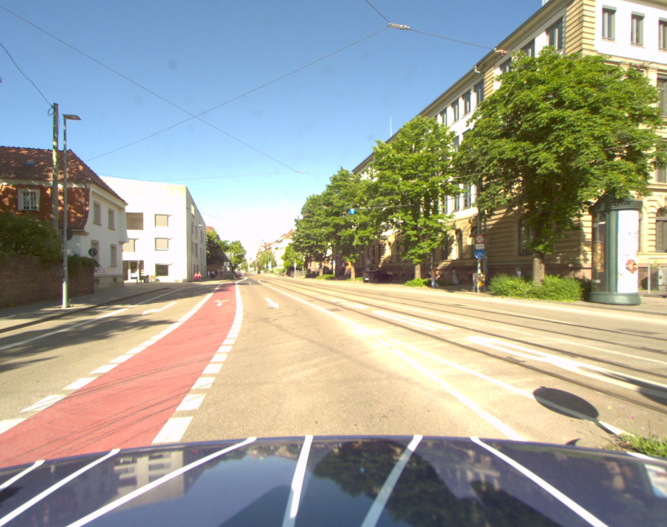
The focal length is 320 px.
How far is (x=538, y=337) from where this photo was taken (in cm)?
808

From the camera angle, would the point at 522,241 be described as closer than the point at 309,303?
No

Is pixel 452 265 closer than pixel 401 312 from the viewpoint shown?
No

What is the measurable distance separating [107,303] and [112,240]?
13621mm

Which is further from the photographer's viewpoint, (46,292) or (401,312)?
(46,292)

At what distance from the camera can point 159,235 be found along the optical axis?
142 feet

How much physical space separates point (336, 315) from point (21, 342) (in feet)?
30.4

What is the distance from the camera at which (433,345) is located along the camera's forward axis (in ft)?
23.5

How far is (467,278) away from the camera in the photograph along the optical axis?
3123 centimetres

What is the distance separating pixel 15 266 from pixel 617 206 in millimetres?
26183

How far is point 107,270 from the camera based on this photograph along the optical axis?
25699 millimetres

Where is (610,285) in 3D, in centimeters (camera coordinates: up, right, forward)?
(-99, 1171, 1467)

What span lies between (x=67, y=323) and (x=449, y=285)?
26.8 metres

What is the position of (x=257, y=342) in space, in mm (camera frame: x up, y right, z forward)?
(-1925, -1866, 7616)

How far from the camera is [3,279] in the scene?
12.7 m

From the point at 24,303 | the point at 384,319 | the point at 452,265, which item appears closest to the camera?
the point at 384,319

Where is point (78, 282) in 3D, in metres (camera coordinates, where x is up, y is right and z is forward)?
(-1.17, -16.08, 18.99)

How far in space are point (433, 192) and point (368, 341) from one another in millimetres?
20983

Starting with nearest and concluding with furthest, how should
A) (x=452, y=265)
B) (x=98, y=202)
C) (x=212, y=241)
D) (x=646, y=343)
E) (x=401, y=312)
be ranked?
(x=646, y=343), (x=401, y=312), (x=98, y=202), (x=452, y=265), (x=212, y=241)

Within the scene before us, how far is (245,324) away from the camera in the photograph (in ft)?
33.2

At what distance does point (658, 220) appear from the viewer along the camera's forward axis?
23.7 m

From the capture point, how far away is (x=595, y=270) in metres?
15.1

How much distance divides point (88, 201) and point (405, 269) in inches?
1328
